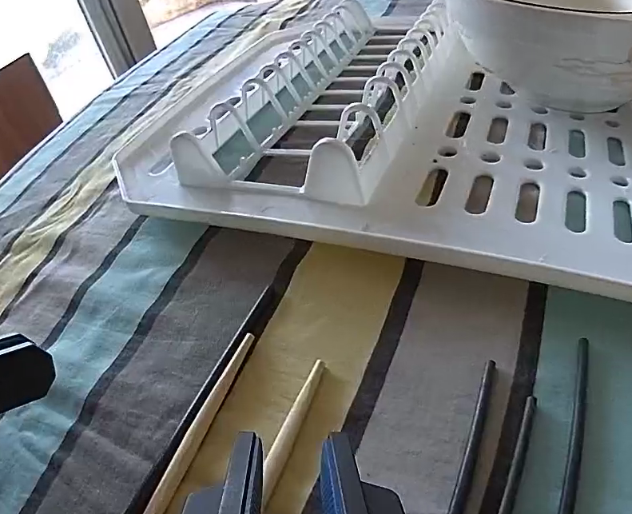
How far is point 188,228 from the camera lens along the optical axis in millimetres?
252

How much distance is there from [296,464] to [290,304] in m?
0.070

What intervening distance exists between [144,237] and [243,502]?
0.196 metres

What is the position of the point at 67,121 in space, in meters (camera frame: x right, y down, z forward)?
(-0.242, -0.142, 0.434)

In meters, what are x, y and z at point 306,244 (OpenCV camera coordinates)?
(-0.004, -0.006, 0.225)

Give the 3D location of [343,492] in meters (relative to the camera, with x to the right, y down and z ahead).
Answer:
(0.006, 0.046, 0.089)

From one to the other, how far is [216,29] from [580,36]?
0.440 m

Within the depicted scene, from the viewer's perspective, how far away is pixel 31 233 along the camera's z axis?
0.289 meters

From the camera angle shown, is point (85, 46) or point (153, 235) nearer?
point (153, 235)

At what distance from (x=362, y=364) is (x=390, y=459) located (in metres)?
0.038

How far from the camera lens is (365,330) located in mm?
183

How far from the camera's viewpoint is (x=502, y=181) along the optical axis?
22.1 cm

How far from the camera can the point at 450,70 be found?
0.322 meters

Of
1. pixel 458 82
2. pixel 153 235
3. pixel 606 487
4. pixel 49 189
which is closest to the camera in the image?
pixel 606 487

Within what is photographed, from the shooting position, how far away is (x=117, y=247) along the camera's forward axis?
255mm

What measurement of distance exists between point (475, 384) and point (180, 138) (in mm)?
183

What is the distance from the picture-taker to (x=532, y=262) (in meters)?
0.170

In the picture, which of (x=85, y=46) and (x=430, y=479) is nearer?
(x=430, y=479)

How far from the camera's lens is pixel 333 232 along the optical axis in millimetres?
204

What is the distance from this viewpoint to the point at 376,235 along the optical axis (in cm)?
19.6

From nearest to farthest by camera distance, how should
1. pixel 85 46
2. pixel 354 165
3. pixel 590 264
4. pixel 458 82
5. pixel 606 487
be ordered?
pixel 606 487 → pixel 590 264 → pixel 354 165 → pixel 458 82 → pixel 85 46

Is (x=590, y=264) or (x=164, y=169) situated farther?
(x=164, y=169)

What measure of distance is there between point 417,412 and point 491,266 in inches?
2.45
